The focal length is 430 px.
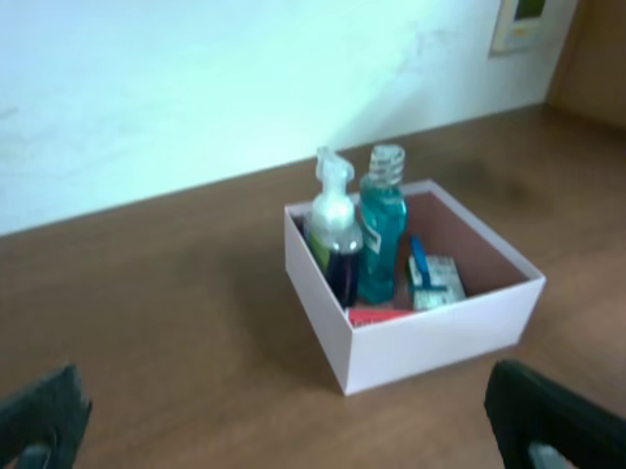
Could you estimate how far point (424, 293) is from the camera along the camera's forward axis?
1.508 ft

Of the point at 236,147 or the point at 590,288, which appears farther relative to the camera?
the point at 236,147

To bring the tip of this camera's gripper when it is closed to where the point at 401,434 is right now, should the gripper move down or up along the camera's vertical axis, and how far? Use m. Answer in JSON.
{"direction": "down", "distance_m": 0.139}

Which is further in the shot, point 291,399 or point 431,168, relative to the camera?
point 431,168

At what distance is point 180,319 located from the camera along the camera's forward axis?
18.22 inches

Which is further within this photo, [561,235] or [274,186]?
[274,186]

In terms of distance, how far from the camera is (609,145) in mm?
845

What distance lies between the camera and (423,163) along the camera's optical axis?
30.44 inches

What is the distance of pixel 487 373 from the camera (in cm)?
41.9

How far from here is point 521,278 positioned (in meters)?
0.420

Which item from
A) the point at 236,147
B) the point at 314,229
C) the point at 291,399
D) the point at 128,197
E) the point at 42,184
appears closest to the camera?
the point at 291,399

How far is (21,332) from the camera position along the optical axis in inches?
17.41

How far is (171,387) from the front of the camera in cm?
39.5

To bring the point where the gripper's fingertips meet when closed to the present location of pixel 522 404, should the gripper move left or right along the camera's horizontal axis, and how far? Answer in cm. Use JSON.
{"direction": "right", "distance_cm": 4.7}

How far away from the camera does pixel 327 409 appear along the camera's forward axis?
38.3cm

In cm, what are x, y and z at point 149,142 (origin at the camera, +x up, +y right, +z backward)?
(13.9, -24.8, -62.7)

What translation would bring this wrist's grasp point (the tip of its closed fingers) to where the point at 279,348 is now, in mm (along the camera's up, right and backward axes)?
(-84, -29, -342)

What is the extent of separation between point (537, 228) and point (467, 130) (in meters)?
0.348

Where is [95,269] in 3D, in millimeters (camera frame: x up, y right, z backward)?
(-45, -280, -529)

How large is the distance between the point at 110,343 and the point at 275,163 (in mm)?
431

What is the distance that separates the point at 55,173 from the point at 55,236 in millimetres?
89

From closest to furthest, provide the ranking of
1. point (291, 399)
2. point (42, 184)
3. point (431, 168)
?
point (291, 399) → point (42, 184) → point (431, 168)

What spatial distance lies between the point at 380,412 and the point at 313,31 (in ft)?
1.847

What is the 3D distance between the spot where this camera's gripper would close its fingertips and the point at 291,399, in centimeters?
31.9

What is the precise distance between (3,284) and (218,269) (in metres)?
0.268

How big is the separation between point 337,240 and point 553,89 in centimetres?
90.2

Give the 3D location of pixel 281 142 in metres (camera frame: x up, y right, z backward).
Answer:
(0.161, -0.057, -0.744)
